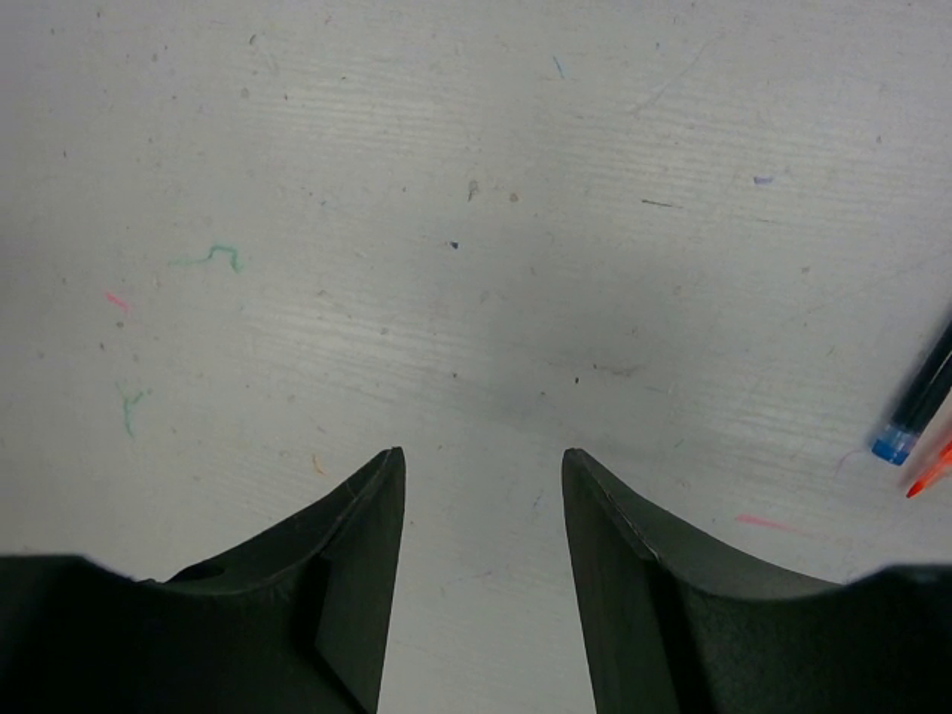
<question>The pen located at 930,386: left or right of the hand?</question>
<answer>The answer is right.</answer>
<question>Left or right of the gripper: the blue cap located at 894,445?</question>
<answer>Hmm, right.</answer>
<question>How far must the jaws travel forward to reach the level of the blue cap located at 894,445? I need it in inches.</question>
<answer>Estimated 0.7 in.</answer>
